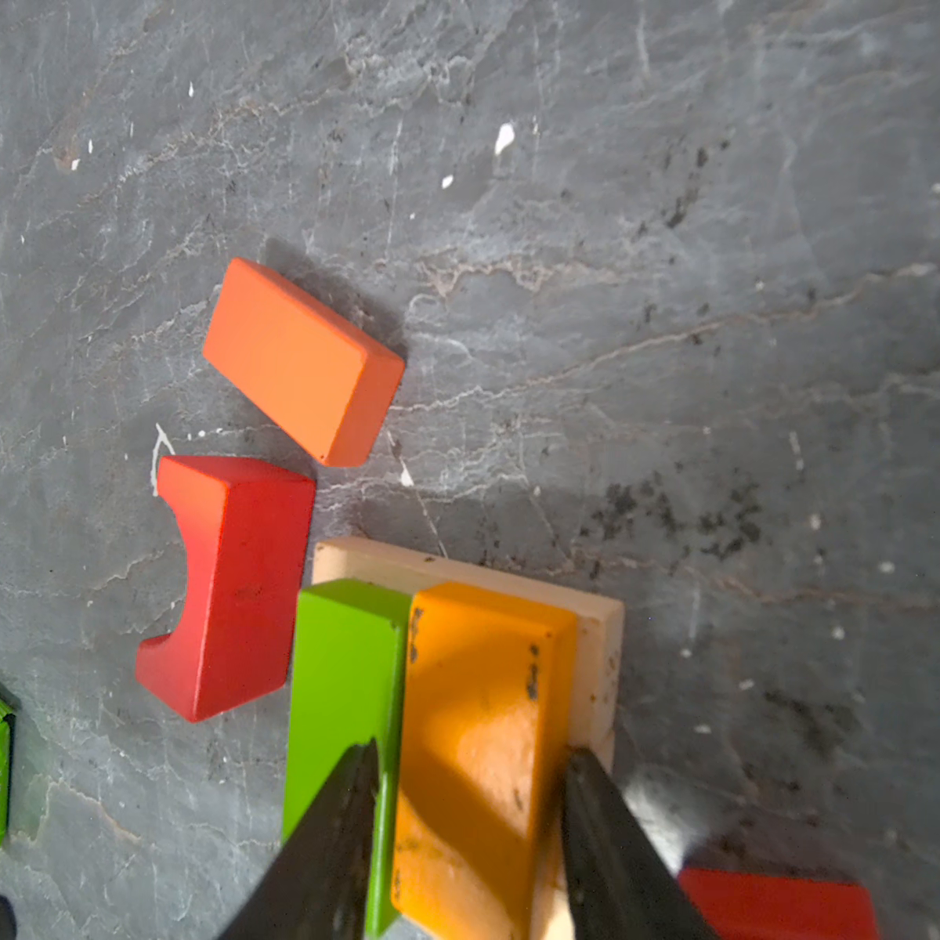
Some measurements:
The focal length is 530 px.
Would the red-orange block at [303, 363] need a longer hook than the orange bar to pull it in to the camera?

Yes

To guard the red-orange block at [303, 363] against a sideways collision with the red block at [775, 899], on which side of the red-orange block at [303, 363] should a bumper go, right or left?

Right

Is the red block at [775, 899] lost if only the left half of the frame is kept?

Yes

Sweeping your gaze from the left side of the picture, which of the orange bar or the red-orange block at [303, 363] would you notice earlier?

The red-orange block

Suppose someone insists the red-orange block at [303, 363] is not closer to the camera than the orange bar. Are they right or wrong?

Right

